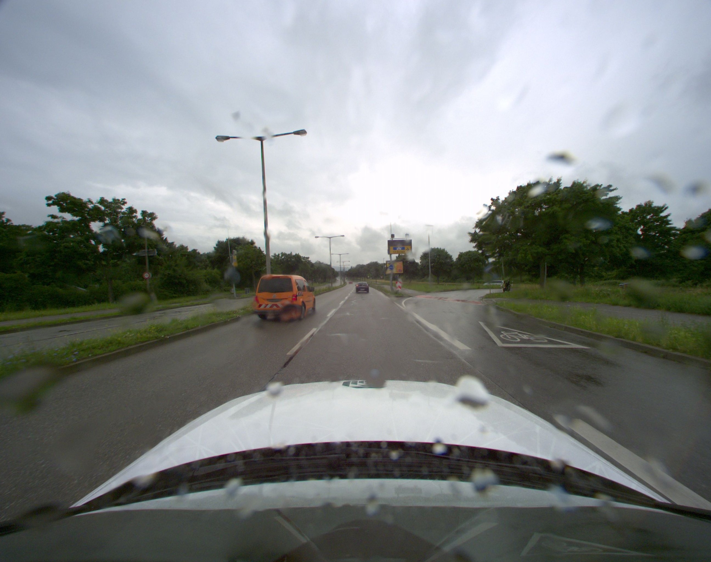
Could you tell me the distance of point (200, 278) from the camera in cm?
4084

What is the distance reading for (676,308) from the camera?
10176 mm

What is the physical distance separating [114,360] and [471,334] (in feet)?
27.3

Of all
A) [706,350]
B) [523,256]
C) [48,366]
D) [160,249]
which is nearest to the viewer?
[48,366]

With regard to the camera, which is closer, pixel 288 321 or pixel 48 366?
pixel 48 366

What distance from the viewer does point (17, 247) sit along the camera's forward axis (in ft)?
107

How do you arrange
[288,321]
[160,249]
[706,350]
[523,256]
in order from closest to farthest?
[706,350] < [288,321] < [523,256] < [160,249]

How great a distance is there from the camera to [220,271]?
55693 millimetres

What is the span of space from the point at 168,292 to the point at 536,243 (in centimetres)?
4673

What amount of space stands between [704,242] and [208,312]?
5786 cm

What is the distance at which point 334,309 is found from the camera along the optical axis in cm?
1463

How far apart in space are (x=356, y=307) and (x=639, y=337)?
38.5 ft

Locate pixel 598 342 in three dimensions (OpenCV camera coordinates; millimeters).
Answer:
(5795, 1517, 6471)

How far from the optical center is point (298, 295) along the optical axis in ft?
33.1

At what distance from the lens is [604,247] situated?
28393 mm

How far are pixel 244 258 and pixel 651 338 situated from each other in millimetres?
60277

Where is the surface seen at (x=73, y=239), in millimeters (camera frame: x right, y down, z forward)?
(-27575, -3811, 25550)

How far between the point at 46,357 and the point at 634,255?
151ft

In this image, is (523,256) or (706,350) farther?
(523,256)

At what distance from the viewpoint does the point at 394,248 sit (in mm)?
28844

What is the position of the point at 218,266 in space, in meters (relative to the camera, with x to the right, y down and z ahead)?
(-30.24, -2.68, 56.49)

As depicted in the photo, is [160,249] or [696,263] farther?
[696,263]

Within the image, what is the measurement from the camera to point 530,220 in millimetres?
28909
